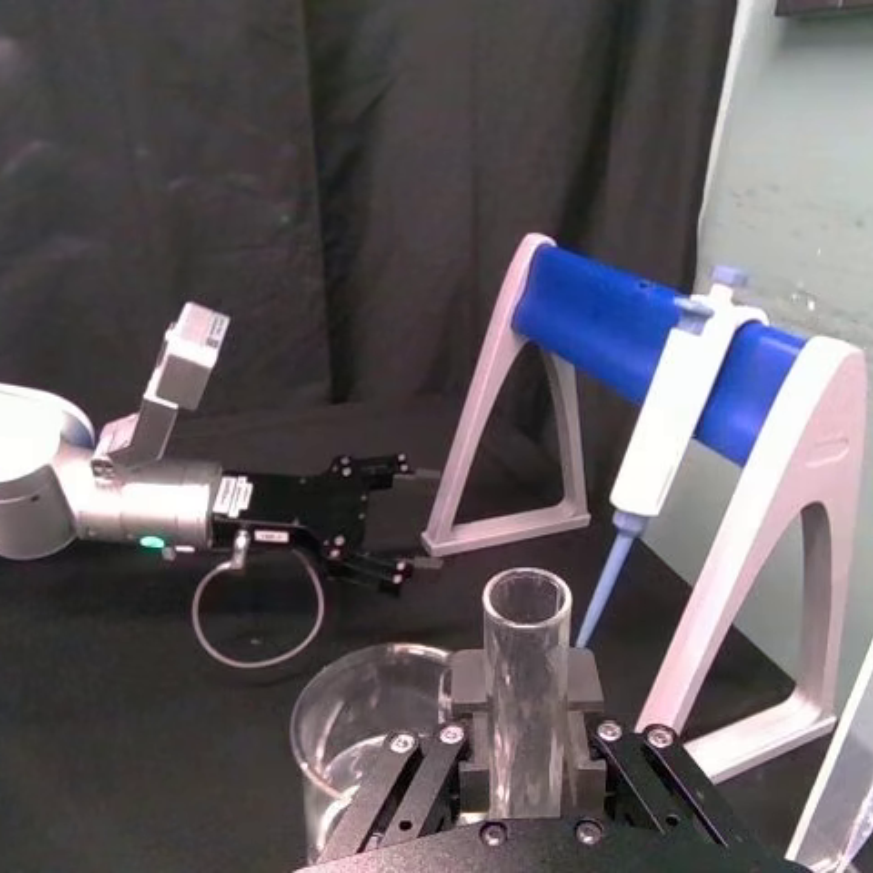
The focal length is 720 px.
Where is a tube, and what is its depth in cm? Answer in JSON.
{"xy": [526, 601], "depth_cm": 14.0}
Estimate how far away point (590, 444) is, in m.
1.08
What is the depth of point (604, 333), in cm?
47.6
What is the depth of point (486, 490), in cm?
77.1
